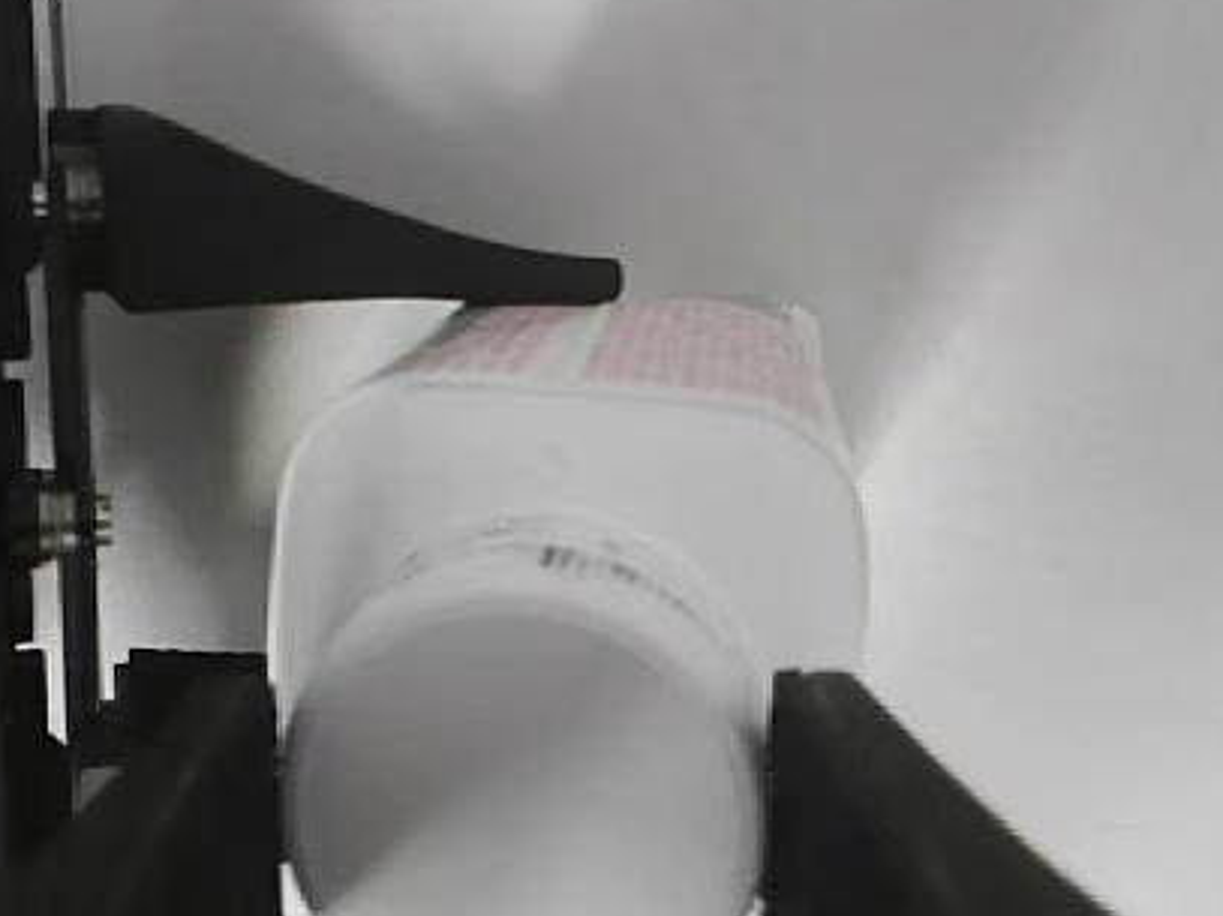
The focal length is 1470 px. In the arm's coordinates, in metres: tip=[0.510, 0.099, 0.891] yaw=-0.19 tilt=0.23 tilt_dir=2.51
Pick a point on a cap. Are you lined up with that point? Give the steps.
Cap: at (521, 821)
Spot straight below the gripper: (530, 786)
Gap right in the image ~ 0.001 m
Gap up in the image ~ 0.001 m
Image right, in the arm's axes = (cos(yaw), sin(yaw)) = (cos(-0.19), sin(-0.19)) = (0.982, -0.189)
Image up, in the arm's axes = (-sin(yaw), cos(yaw)) = (0.189, 0.982)
Move = gap right * image right + gap up * image up = 0.001 * (0.982, -0.189) + 0.001 * (0.189, 0.982) = (0.001, 0.001) m
Goal = tip + move = (0.510, 0.099) + (0.001, 0.001) = (0.511, 0.100) m
Distance to move = sqrt(0.001**2 + 0.001**2) = 0.001 m
Lined up (within 0.02 m)? 0.001 < 0.02, so yes
